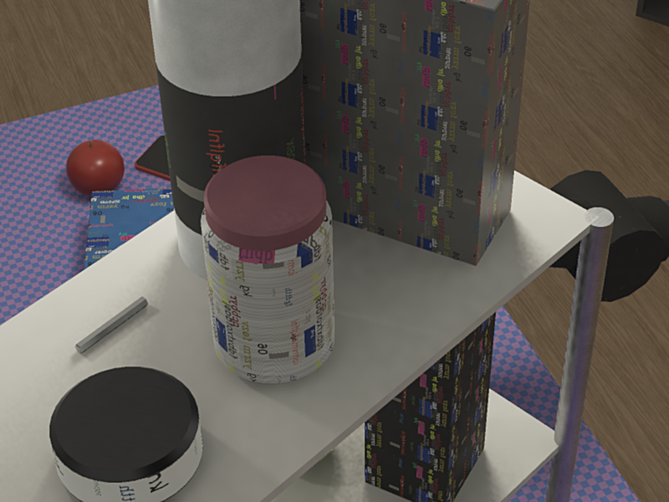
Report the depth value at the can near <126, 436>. The can near <126, 436> sits about 805 millimeters away.
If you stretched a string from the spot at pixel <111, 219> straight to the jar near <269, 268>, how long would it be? It comes to 851 millimeters.
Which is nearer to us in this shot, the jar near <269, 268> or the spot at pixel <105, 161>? Going with the jar near <269, 268>.
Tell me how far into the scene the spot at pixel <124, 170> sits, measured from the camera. Depth: 1735 millimeters.
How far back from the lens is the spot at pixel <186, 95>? About 842 millimeters from the camera.
